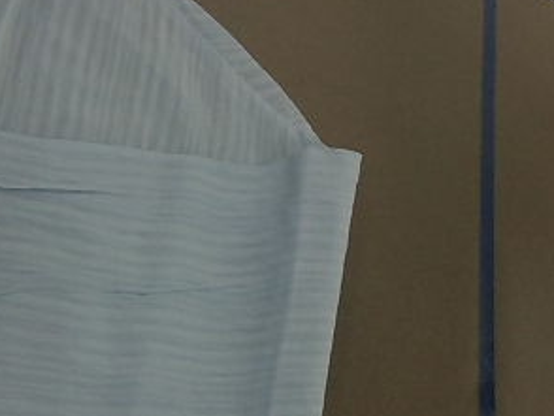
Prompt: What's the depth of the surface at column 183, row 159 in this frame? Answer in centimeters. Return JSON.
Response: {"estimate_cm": 32.2}

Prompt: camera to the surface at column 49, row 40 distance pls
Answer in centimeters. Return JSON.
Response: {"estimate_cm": 30.8}

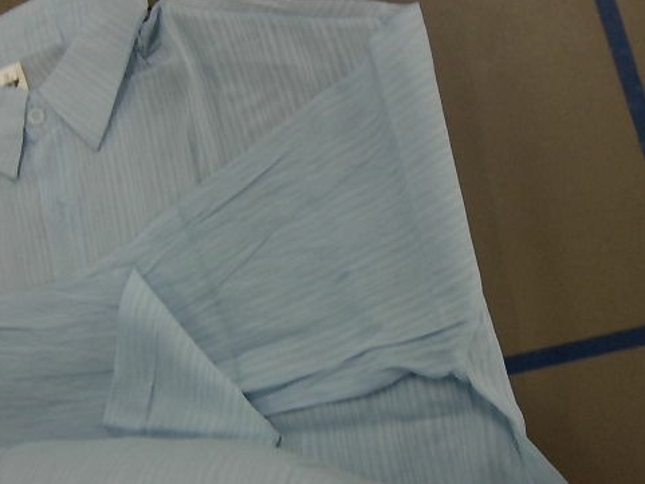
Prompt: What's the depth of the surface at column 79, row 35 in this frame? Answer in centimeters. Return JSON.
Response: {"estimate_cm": 42.1}

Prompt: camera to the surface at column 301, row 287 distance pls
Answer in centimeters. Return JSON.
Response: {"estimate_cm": 36.9}

